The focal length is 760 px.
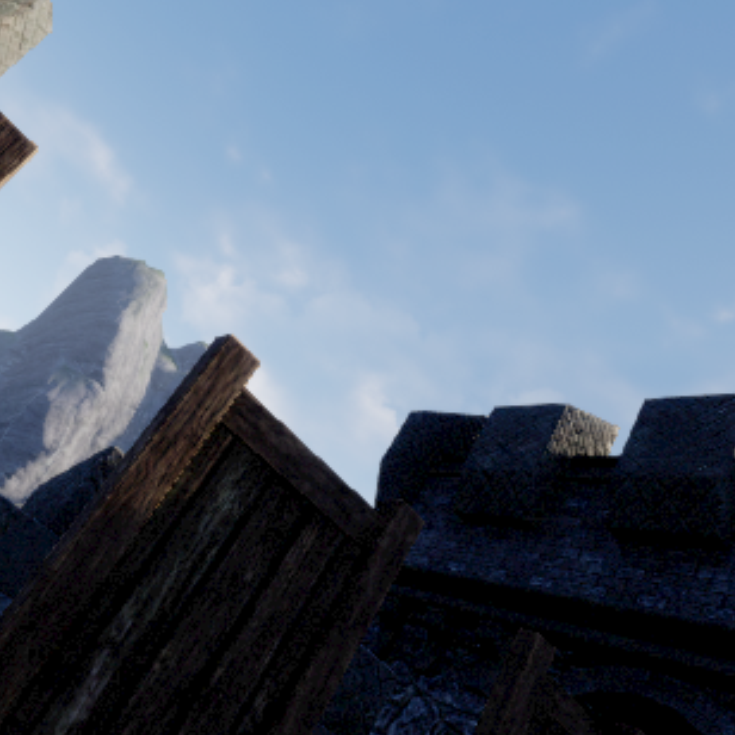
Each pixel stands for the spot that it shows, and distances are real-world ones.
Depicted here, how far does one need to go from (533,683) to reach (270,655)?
142cm

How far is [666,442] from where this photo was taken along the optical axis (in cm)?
907

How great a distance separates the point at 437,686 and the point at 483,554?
5.96 feet

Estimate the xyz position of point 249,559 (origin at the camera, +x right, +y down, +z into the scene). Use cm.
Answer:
(-43, 70, 274)

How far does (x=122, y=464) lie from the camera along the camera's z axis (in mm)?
2506

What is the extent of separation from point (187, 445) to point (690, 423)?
7811mm

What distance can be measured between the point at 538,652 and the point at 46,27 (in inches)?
387

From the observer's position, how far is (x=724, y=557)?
26.8ft

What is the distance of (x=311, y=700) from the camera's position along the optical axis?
2794 millimetres

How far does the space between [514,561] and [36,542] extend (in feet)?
20.5

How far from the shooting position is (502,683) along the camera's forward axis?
3.53 metres

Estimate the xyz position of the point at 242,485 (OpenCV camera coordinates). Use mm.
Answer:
(-458, 436, 2748)

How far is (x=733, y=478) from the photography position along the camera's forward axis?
8.35 metres

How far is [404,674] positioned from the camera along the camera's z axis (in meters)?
10.6

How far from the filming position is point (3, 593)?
5718mm

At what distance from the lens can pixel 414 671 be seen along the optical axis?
1051cm

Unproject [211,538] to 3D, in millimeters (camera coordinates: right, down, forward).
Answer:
(-553, 606, 2654)
